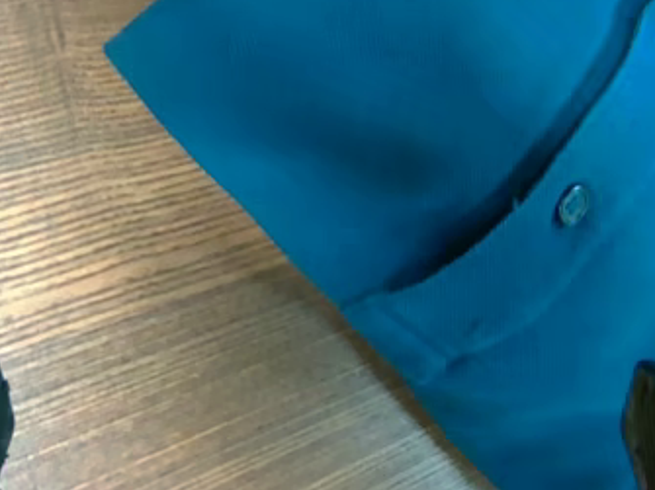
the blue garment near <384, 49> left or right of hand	Right.
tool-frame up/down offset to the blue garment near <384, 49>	Up 0.022m.
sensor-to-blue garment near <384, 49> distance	0.182m.
